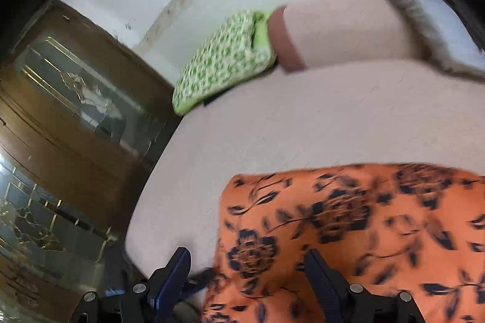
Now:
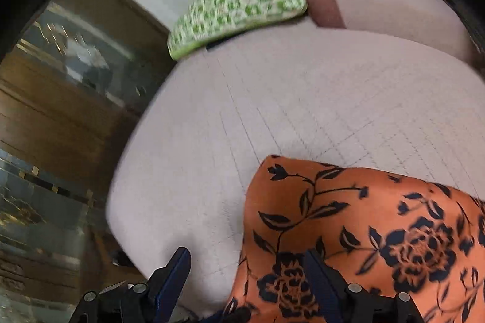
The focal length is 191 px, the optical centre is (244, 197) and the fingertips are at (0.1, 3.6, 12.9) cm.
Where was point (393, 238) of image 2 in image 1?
[315, 209]
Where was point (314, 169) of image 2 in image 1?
[260, 176]
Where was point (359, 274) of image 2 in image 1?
[293, 238]
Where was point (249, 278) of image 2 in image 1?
[221, 253]
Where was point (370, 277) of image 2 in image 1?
[301, 239]
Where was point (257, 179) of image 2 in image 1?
[228, 191]
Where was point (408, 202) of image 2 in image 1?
[322, 182]
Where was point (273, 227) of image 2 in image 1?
[234, 213]
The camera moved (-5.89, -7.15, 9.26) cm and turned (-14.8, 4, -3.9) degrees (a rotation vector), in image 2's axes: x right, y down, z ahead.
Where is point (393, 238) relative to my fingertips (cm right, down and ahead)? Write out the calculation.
Match in image 1: (315, 209)
Lens distortion: too large to triangulate
Depth ≈ 11.6 cm
Right of the camera ≈ 11.9 cm
Down from the camera ≈ 3.3 cm
Offset = (right, down, depth) - fingertips = (11.9, 3.3, 11.6) - (0.1, 3.6, 12.9) = (11.8, -0.3, -1.3) cm
If I closed now, would that point be between the fingertips? no
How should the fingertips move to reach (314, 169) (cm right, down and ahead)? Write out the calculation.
Match in image 1: (260, 176)
Lens distortion: small
Without the rotation = (260, 176) rotated by (14.8, -4, 3.9) degrees = (250, 124)
Disparity in x = 250 - 314 = -64 px
Pixels from centre = 250 - 244 = 6 px
Depth = (focal length · move right - pixels from centre · move ahead) / disparity = (191 · (-5.89) - 6 · 9.26) / (-64) = (-1124.99 - 55.56) / (-64) = -1180.55 / (-64) = 18.4 cm
Right of the camera ≈ 7.2 cm
Down from the camera ≈ -2.9 cm
Offset = (right, down, depth) - fingertips = (7.2, -2.9, 18.4) - (0.1, 3.6, 12.9) = (7.1, -6.5, 5.5) cm
If I closed now, would that point be between the fingertips? no
